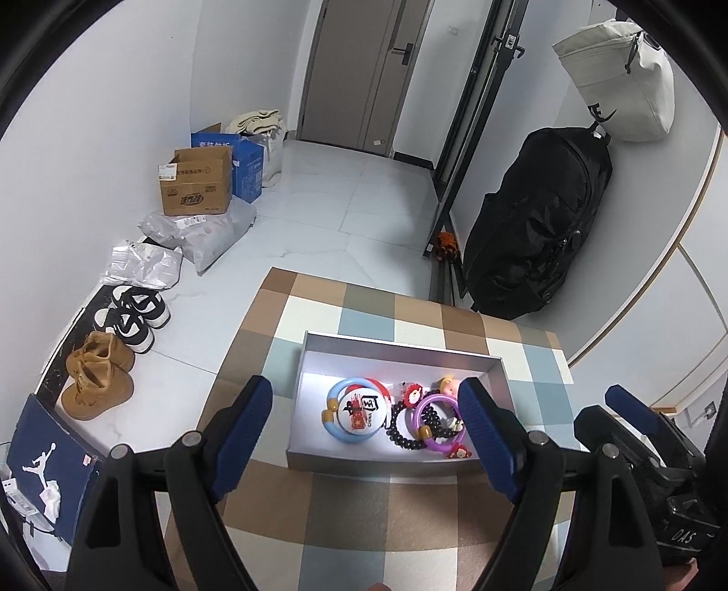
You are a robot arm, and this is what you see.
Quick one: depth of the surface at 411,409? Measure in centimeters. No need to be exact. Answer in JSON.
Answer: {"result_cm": 25}
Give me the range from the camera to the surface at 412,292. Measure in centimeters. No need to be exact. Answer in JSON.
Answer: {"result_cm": 103}
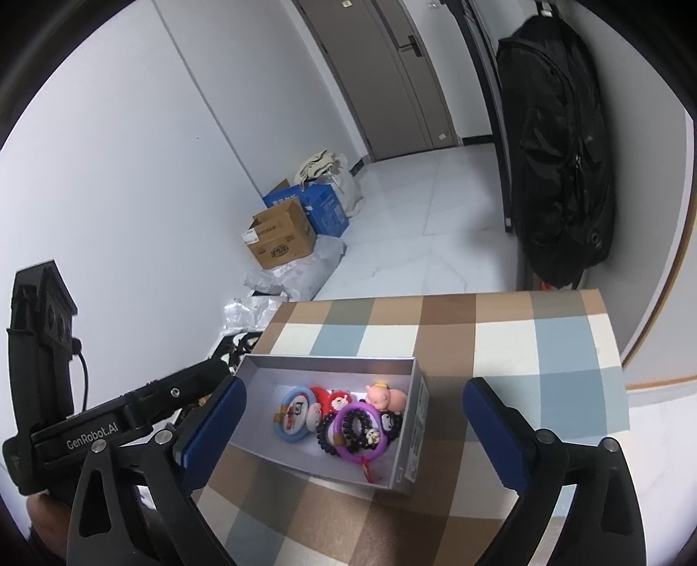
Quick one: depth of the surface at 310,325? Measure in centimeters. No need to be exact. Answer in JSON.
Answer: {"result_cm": 36}
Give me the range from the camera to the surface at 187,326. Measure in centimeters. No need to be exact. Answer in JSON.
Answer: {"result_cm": 93}
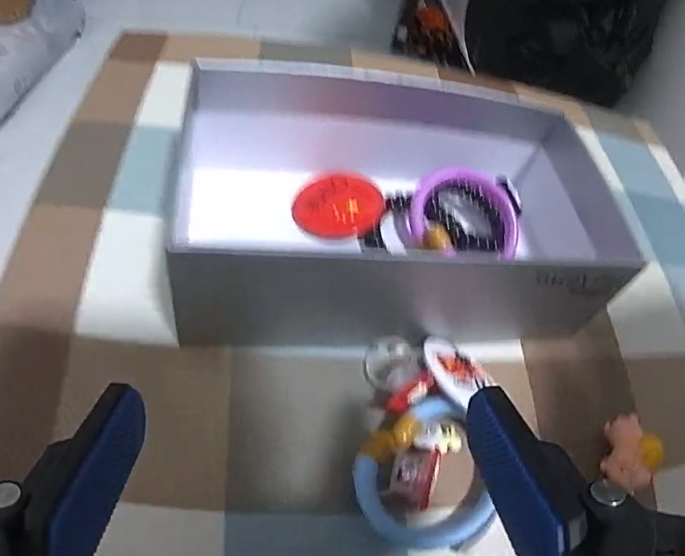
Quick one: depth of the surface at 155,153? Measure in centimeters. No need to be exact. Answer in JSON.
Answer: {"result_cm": 23}
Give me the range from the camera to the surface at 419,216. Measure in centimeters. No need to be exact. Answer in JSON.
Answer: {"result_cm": 22}
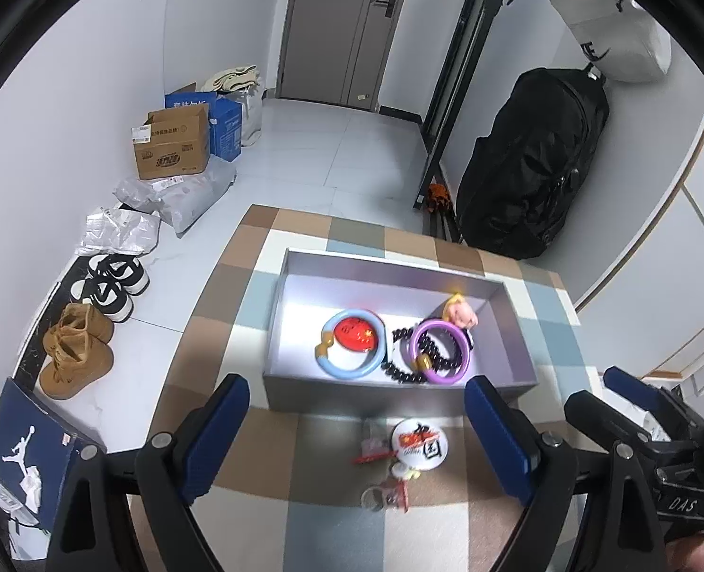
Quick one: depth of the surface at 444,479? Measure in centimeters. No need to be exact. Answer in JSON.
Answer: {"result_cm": 17}
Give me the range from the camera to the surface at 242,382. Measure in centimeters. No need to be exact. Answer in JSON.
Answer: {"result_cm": 10}
